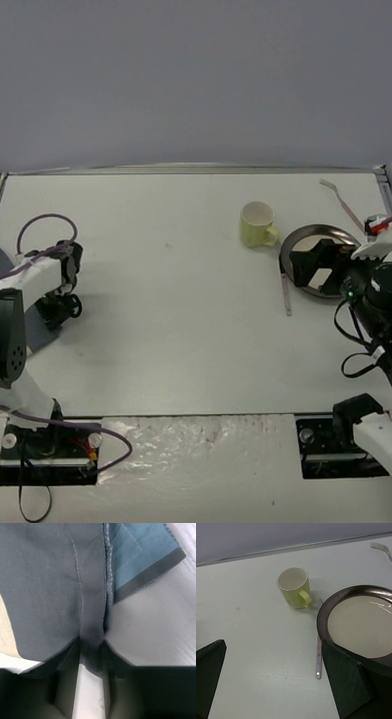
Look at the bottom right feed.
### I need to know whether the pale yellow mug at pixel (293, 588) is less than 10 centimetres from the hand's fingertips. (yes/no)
no

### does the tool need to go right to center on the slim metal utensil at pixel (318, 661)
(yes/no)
yes

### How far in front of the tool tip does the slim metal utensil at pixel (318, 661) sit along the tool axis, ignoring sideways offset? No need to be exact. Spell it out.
ten centimetres

